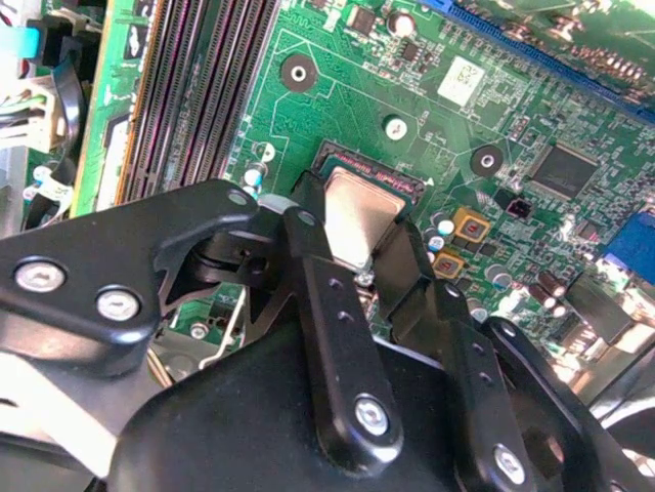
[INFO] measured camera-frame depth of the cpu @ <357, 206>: 6.0 in
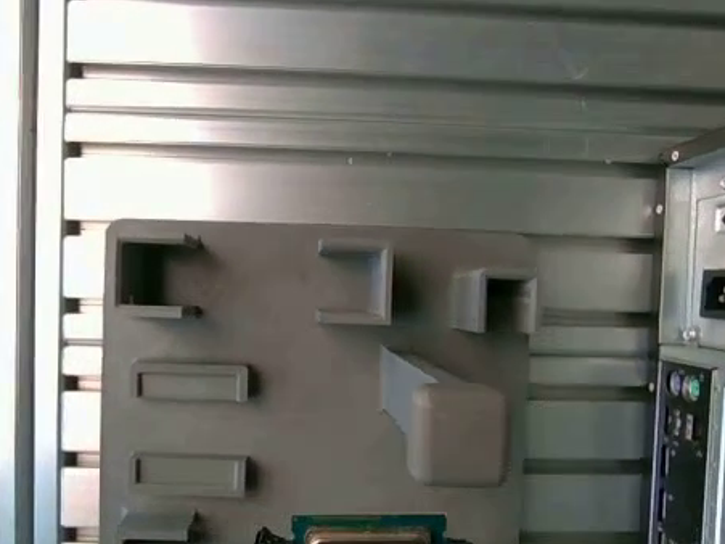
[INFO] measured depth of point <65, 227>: 12.6 in
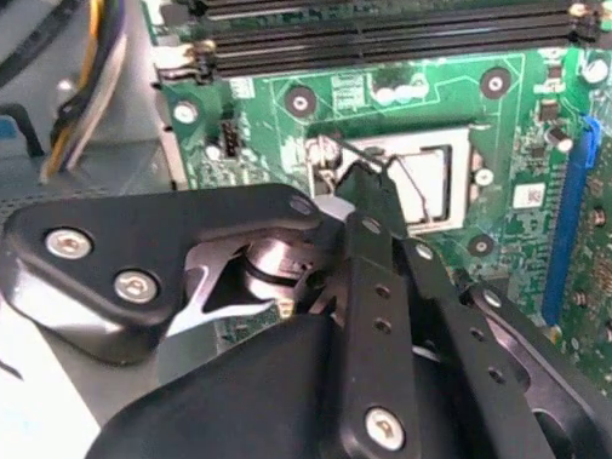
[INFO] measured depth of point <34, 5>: 6.9 in
